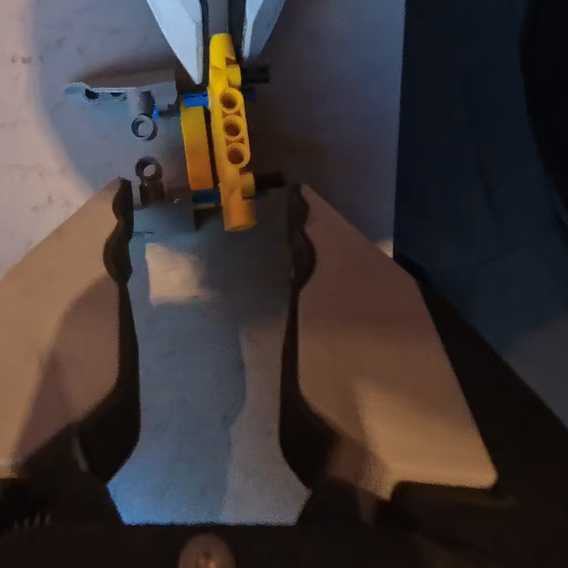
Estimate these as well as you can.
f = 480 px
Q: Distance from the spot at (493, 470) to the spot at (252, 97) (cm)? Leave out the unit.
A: 12.6
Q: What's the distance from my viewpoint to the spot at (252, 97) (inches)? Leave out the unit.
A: 6.1
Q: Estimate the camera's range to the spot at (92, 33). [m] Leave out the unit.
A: 0.152
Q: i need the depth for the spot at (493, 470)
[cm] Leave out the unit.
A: 7.0
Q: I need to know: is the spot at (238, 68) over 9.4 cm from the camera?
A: Yes
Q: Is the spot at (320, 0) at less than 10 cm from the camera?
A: No
